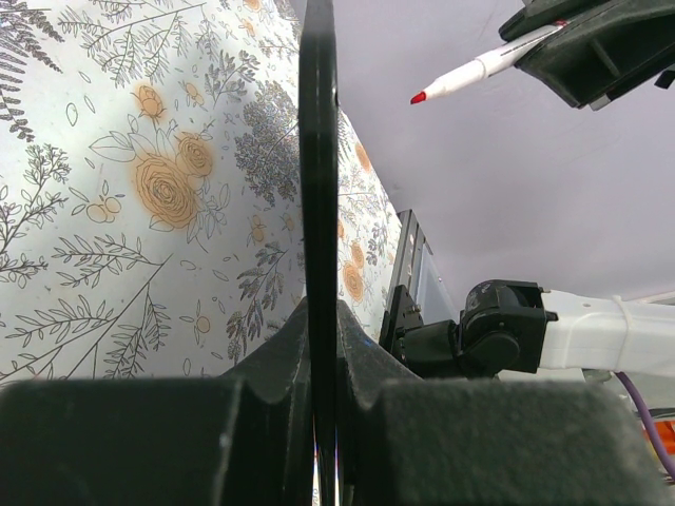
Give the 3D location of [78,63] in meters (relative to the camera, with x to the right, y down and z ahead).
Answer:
(-0.125, -0.096, 0.204)

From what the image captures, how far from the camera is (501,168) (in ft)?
1.96

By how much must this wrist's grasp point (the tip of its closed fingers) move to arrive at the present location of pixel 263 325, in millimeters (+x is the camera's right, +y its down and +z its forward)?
(-41, 26, 119)

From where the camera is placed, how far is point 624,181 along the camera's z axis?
57.1 centimetres

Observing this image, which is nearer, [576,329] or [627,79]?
[627,79]

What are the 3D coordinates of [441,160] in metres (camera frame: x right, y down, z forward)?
(0.165, -0.141, 0.608)

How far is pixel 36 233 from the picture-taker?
16.2 centimetres

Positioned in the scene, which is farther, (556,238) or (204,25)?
(556,238)

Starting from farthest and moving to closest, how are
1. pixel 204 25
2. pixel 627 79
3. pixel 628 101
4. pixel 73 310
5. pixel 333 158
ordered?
1. pixel 628 101
2. pixel 204 25
3. pixel 627 79
4. pixel 73 310
5. pixel 333 158

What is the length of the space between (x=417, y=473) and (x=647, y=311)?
0.43 m

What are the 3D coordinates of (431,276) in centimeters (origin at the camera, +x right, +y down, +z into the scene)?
(16.9, 3.3, 68.3)

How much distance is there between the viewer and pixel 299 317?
4.82 inches

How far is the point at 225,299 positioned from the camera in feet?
0.80

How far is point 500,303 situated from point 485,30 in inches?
13.65

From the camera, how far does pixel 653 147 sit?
53.6 cm

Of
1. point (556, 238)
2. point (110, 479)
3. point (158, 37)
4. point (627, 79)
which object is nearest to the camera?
point (110, 479)

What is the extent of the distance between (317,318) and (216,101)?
264mm

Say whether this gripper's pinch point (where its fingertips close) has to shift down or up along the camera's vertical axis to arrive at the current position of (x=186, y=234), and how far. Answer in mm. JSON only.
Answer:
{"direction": "up", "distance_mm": 31}

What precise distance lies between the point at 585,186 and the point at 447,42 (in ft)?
0.93

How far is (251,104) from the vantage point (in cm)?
34.1

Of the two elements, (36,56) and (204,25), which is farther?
(204,25)

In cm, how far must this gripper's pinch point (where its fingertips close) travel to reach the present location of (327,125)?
9.7

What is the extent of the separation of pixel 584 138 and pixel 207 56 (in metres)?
0.50

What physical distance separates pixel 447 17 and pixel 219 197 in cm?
41.2

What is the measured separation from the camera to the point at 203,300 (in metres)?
0.23

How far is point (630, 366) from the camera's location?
356 mm

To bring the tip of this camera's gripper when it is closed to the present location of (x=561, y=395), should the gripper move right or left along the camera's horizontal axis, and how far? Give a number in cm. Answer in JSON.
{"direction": "right", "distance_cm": 2.0}
